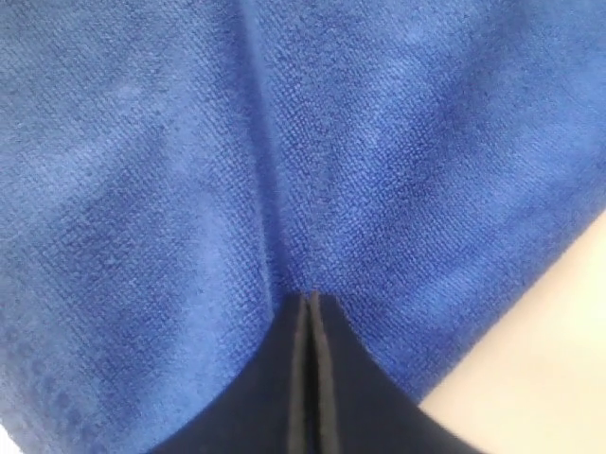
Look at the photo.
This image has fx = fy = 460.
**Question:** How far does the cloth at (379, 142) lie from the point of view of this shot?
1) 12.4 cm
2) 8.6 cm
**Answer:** 1) 12.4 cm

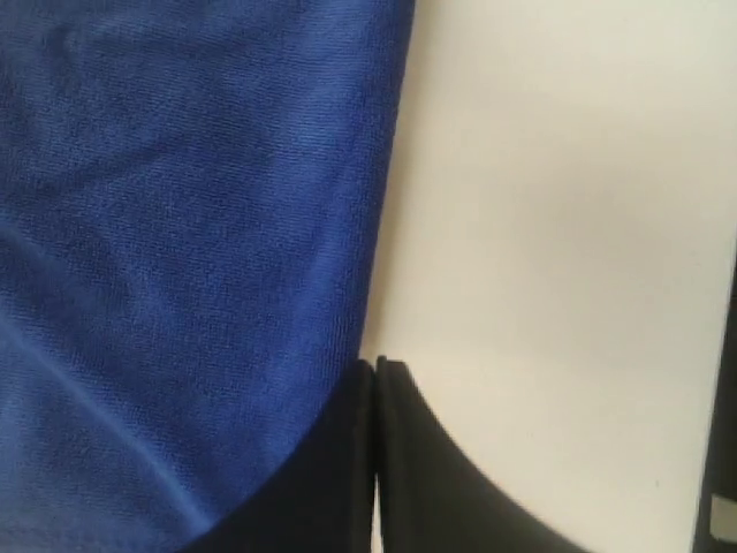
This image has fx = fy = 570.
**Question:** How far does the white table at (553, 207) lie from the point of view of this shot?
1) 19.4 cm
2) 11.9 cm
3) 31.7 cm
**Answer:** 1) 19.4 cm

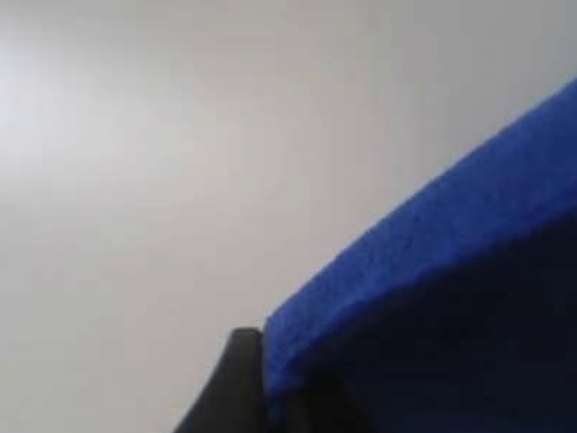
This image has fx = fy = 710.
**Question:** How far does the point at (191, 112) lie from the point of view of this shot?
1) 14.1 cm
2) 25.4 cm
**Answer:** 2) 25.4 cm

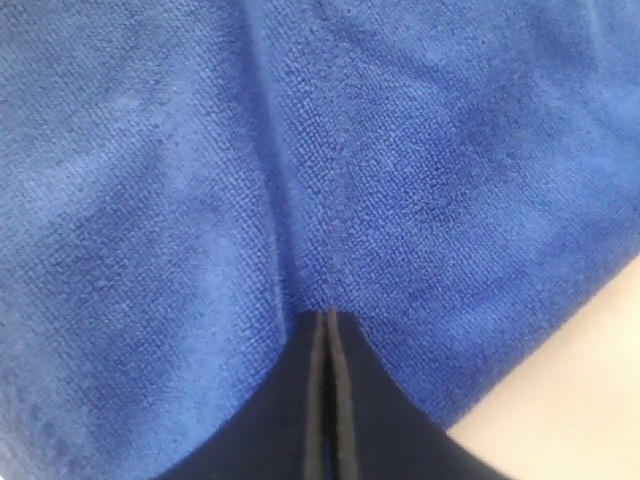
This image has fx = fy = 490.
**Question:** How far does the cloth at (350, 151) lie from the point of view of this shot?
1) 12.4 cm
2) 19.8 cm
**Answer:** 1) 12.4 cm

